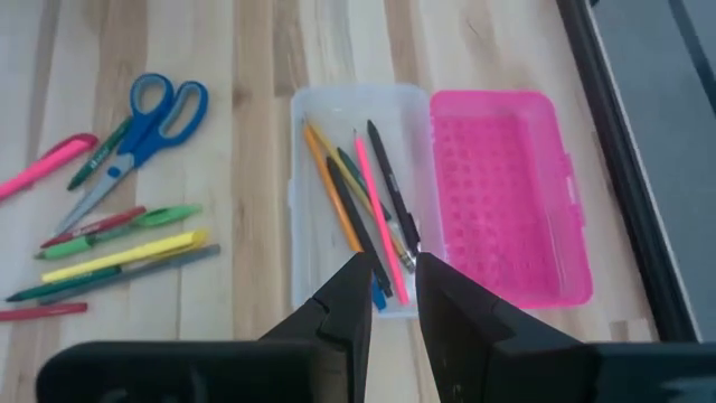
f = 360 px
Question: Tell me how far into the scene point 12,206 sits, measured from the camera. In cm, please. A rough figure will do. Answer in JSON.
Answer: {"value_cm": 32}

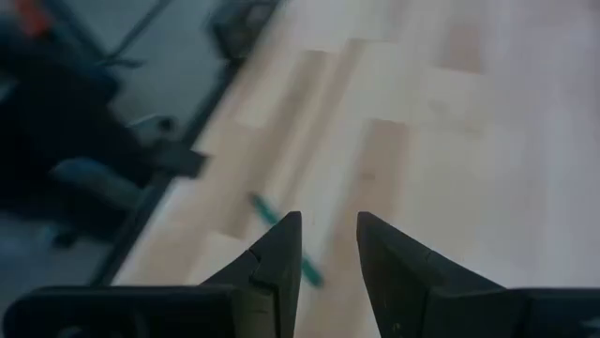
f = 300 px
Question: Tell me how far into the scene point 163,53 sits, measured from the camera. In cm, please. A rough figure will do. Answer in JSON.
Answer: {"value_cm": 152}

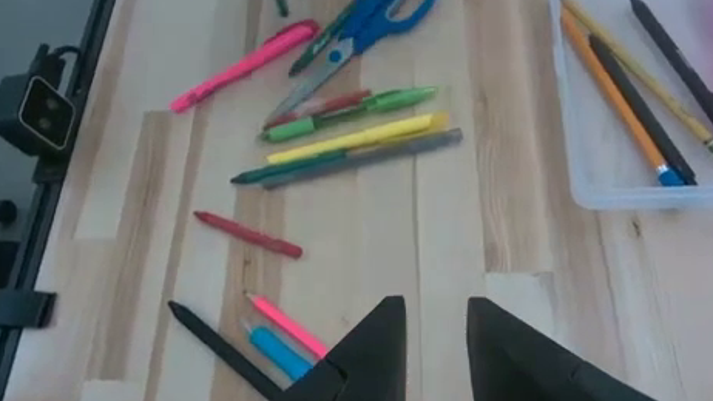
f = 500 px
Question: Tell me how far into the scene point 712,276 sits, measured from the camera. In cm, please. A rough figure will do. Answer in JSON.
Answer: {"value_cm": 30}

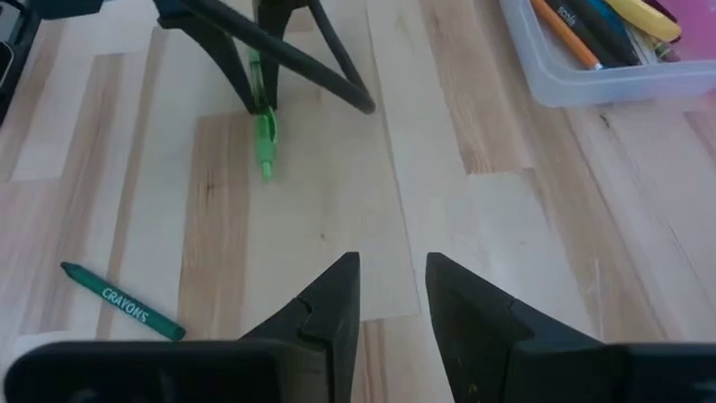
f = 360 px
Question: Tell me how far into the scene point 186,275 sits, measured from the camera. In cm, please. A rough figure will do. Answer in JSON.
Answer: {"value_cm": 21}

